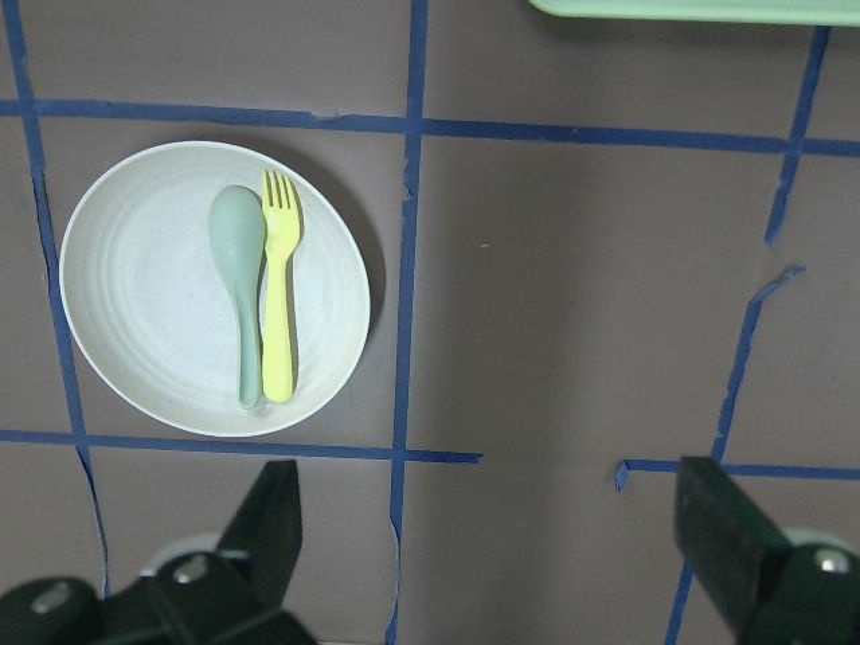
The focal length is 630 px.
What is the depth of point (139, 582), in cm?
9.8
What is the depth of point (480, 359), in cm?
44.4
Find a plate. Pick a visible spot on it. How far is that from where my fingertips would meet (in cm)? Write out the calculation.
Where the fingertips would meet: at (486, 473), depth ≈ 15.9 cm
Plate: at (149, 324), depth ≈ 43.1 cm
Forward = object depth - fingertip depth = 43.1 - 15.9 = 27.2 cm
Right of the fingertips ≈ -21.1 cm
Down from the fingertips ≈ -3.6 cm
Total distance = √(forward² + right² + down²) = √(27.2² + (-21.1)² + (-3.6)²) = 34.6 cm
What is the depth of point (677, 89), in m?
0.381
